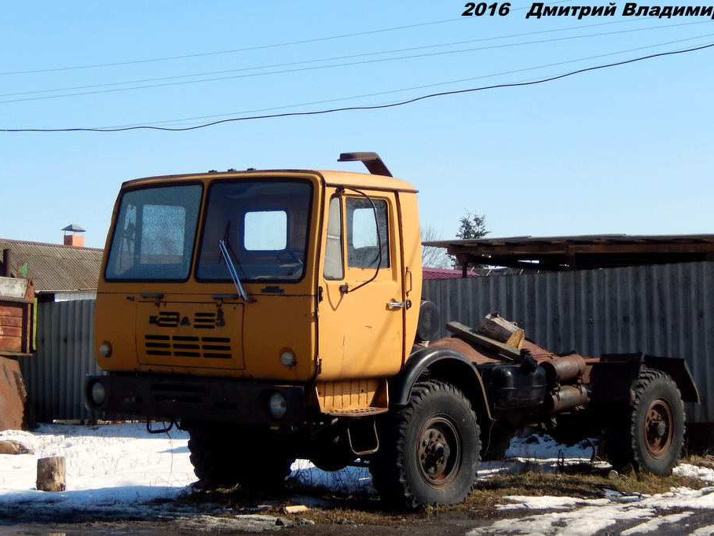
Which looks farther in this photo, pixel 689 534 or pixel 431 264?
pixel 431 264

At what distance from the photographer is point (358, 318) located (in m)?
6.08

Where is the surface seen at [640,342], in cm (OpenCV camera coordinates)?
(376, 98, 1096)

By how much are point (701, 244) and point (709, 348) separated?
4.31 feet

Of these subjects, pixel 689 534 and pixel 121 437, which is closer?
pixel 689 534

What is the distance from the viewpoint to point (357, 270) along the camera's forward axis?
20.2ft

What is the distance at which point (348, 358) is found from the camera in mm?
5949

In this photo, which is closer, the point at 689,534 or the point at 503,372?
the point at 689,534

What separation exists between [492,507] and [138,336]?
3.19 m

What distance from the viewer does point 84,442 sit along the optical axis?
11.1m

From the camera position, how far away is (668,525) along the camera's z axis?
20.4 ft

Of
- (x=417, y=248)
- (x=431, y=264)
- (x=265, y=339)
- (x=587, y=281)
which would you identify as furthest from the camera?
(x=431, y=264)

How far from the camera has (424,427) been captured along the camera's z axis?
258 inches

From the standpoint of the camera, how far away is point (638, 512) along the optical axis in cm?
670

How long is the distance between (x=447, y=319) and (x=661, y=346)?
10.5ft

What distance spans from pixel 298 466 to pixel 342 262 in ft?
11.6

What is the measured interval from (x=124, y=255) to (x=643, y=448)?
18.3 ft

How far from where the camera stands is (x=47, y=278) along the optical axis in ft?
100

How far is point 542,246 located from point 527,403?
4681 mm

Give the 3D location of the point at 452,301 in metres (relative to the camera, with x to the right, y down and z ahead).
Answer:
(1.46, 0.51, 12.61)

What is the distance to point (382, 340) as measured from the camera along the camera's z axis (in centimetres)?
628

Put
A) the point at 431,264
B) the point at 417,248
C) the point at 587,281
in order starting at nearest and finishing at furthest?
the point at 417,248 < the point at 587,281 < the point at 431,264

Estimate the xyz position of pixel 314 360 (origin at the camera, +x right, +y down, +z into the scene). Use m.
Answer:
(-0.29, 0.63, 5.63)
